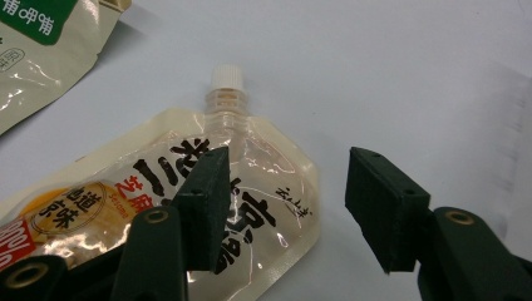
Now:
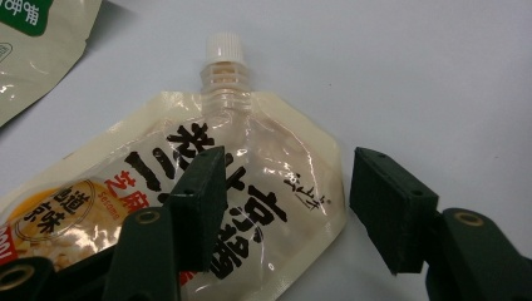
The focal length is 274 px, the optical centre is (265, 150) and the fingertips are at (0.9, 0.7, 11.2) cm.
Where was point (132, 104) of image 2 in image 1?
[140, 116]
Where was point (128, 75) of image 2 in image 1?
[136, 90]
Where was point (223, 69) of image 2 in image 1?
[227, 95]
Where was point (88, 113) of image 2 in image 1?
[97, 121]
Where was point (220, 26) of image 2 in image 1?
[223, 56]
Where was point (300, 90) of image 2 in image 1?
[289, 118]
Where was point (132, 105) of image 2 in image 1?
[140, 118]
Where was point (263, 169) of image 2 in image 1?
[256, 180]
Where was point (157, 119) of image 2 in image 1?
[163, 132]
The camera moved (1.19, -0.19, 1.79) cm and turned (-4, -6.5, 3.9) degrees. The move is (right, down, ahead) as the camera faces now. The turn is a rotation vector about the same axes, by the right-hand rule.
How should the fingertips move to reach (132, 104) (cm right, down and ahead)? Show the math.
In image 1: (140, 116)
Lens distortion: small
With the camera's turn undone = (140, 116) rotated by (4, 6.5, -3.9) degrees = (172, 106)
Disparity in x = 172 - 132 = 40 px
Pixels from centre = 172 - 265 = -93 px
Depth = (focal length × move right - pixels from centre × move ahead) / disparity = (274 × 1.19 - (-93) × 1.79) / 40 = (326.06 - (-166.47)) / 40 = 492.53 / 40 = 12.3 cm
Right of the camera = (x - centre x) × depth / focal length = (132 - 265) × 12.3 / 274 = -6.0 cm
Down from the camera = (y - centre y) × depth / focal length = (104 - 150) × 12.3 / 274 = -2.1 cm
From the fingertips = (right, down, depth) - fingertips = (-6.0, -2.1, 12.3) - (0.9, 0.7, 11.2) = (-6.9, -2.8, 1.1) cm
Between the fingers? no
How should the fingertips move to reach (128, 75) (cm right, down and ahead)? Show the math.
In image 1: (136, 90)
Lens distortion: small
With the camera's turn undone = (136, 90) rotated by (4, 6.5, -3.9) degrees = (166, 81)
Disparity in x = 166 - 128 = 38 px
Pixels from centre = 166 - 265 = -99 px
Depth = (focal length × move right - pixels from centre × move ahead) / disparity = (274 × 1.19 - (-99) × 1.79) / 38 = (326.06 - (-177.21)) / 38 = 503.27 / 38 = 13.2 cm
Right of the camera = (x - centre x) × depth / focal length = (128 - 265) × 13.2 / 274 = -6.6 cm
Down from the camera = (y - centre y) × depth / focal length = (75 - 150) × 13.2 / 274 = -3.6 cm
From the fingertips = (right, down, depth) - fingertips = (-6.6, -3.6, 13.2) - (0.9, 0.7, 11.2) = (-7.5, -4.3, 2.0) cm
Between the fingers? no
